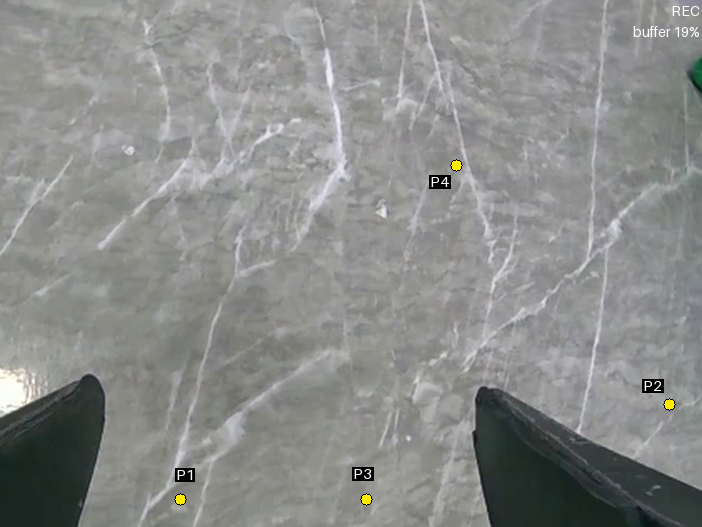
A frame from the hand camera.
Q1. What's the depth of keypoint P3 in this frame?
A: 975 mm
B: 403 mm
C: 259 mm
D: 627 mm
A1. B

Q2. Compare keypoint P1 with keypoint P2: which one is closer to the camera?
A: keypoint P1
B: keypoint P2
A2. A

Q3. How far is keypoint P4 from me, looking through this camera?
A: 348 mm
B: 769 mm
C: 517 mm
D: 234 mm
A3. C

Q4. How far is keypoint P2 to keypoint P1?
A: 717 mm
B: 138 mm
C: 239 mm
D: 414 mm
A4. D

